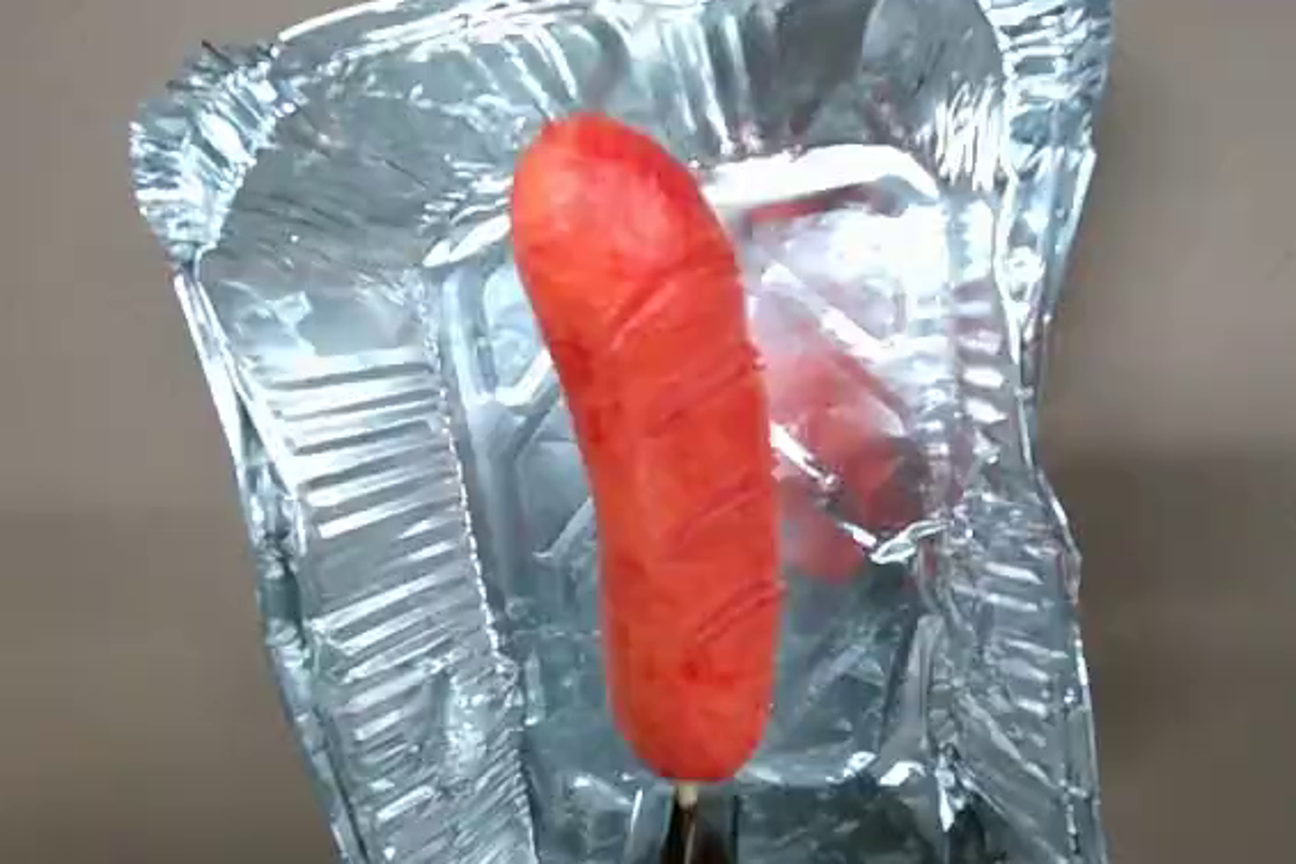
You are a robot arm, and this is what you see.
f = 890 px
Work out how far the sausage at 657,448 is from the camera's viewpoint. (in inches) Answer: about 4 in
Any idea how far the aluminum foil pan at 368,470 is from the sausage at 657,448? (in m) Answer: about 0.09 m
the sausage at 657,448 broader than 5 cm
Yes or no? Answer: no
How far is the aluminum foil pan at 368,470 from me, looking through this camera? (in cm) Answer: about 18 cm
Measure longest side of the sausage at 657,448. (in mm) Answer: about 87 mm
